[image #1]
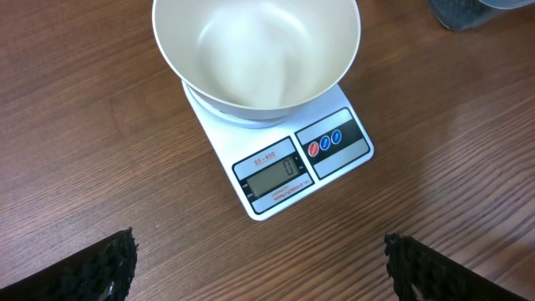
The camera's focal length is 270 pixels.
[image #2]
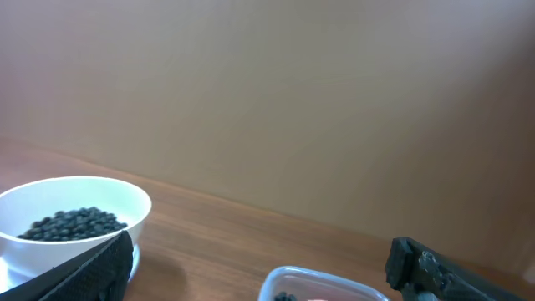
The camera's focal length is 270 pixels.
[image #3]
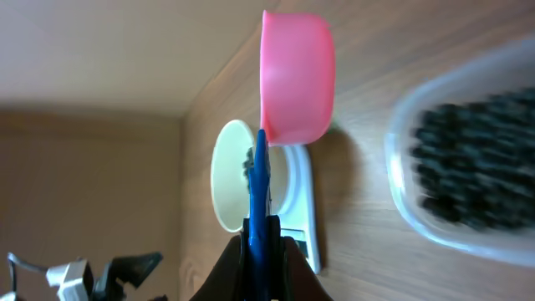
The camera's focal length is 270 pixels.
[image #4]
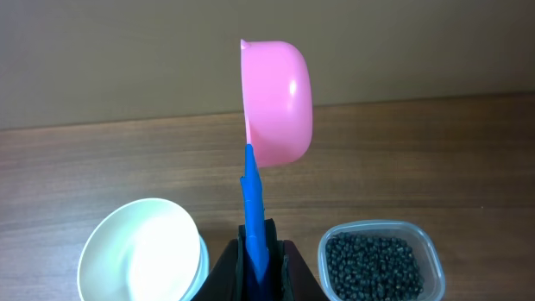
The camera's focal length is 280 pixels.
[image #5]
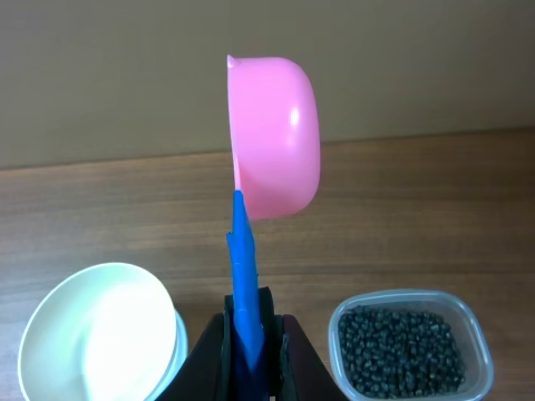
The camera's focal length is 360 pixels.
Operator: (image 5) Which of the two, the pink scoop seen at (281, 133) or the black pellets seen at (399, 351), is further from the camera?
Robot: the black pellets
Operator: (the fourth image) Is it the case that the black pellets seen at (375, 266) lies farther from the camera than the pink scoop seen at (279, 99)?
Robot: yes
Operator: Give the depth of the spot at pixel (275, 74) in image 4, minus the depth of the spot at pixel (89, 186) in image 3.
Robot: -0.867 metres
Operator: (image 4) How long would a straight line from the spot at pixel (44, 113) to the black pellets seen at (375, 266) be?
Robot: 0.727 metres
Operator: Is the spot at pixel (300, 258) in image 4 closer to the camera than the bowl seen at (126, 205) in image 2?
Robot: yes
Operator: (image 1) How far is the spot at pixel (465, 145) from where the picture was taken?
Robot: 0.321 metres
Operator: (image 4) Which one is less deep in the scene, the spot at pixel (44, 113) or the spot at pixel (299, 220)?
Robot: the spot at pixel (299, 220)
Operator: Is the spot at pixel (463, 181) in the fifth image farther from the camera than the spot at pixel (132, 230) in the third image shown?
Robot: no
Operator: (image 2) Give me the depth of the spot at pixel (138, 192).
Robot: 0.397 metres
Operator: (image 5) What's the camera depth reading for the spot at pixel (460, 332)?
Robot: 0.411 metres
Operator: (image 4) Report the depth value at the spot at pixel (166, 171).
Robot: 0.564 metres
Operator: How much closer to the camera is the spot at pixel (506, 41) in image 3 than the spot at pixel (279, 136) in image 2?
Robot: 0.405 metres
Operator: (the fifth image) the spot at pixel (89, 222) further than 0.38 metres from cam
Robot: yes
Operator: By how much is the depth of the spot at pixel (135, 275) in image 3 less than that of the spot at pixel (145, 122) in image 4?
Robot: 0.185 metres
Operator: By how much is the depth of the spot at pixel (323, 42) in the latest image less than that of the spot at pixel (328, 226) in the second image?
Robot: 0.164 metres
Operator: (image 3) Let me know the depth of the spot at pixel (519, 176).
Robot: 0.172 metres
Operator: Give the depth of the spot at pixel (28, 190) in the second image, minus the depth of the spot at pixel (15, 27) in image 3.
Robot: -0.220 metres
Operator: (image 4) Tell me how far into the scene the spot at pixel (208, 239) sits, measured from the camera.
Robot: 0.486 metres
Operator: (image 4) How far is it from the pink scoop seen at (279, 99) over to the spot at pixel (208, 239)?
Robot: 0.425 metres
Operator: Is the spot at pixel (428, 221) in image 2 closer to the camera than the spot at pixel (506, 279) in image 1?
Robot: no
